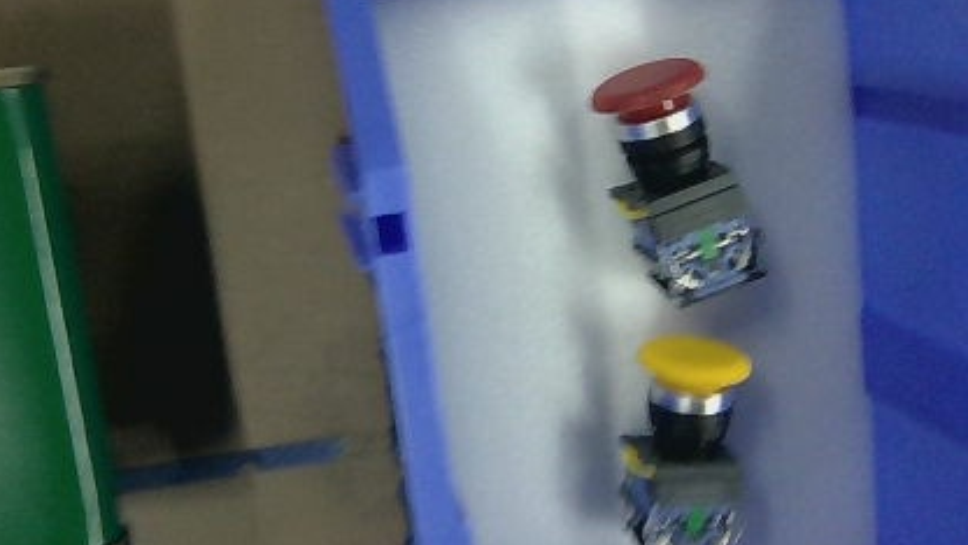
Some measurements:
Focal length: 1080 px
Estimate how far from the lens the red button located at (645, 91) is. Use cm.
38.0 centimetres
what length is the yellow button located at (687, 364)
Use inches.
1.5 inches
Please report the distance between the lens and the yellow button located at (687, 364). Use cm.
40.2 centimetres
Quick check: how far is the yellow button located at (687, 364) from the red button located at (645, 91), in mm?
103 millimetres
